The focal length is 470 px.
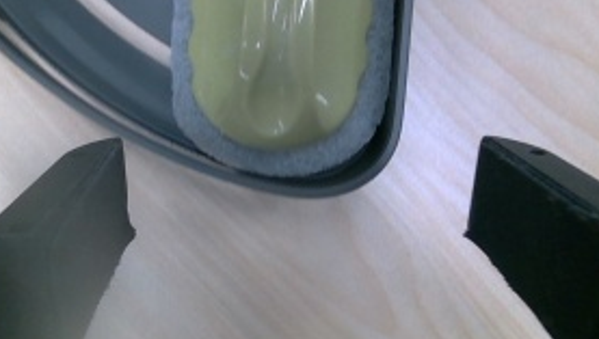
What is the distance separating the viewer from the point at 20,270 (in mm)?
63

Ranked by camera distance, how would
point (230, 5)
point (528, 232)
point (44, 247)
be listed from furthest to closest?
point (230, 5)
point (528, 232)
point (44, 247)

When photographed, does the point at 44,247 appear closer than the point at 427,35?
Yes

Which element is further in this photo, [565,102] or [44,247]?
[565,102]

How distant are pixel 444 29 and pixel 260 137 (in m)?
0.096

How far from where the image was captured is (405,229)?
0.202 m

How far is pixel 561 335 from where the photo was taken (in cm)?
8.2

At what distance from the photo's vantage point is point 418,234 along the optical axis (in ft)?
0.664

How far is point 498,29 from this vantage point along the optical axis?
19.7 cm

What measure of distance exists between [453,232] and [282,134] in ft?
0.305

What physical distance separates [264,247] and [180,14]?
0.100 metres

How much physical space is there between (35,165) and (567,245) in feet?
0.630

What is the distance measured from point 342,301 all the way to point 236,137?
3.52 inches

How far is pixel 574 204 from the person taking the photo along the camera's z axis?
0.076 meters

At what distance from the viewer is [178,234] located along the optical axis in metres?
0.197

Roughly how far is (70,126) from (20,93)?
0.084 feet

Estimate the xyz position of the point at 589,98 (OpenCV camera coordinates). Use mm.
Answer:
(118, -30, 202)

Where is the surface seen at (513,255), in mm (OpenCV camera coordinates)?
(39, 16, 92)

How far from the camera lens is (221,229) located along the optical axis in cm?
19.7

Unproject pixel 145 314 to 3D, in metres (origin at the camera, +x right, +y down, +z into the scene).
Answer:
(-0.066, 0.062, 0.200)

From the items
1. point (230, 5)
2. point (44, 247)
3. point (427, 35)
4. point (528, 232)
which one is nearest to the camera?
point (44, 247)

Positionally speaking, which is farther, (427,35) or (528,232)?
(427,35)

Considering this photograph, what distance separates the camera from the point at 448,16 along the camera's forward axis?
7.67 inches
